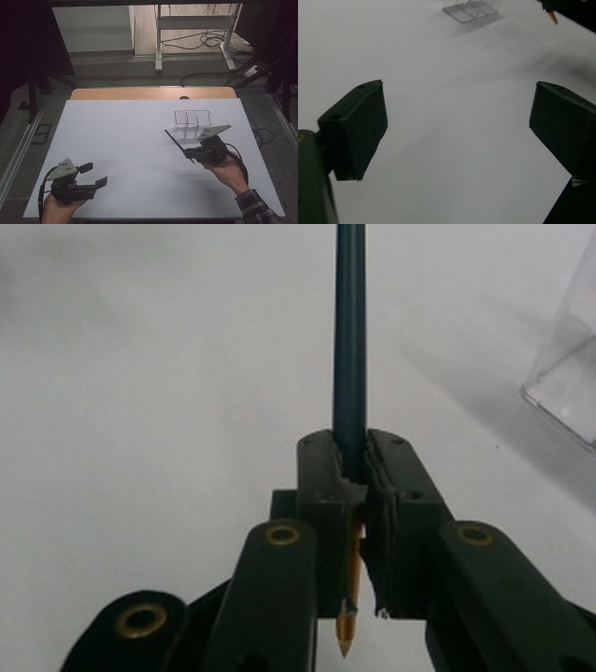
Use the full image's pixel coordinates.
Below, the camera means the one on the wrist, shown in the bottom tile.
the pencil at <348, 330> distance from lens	10.4cm.
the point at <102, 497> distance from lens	22.2cm.
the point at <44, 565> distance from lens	21.0cm.
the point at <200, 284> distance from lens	28.6cm.
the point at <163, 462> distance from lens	22.6cm.
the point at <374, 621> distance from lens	17.2cm.
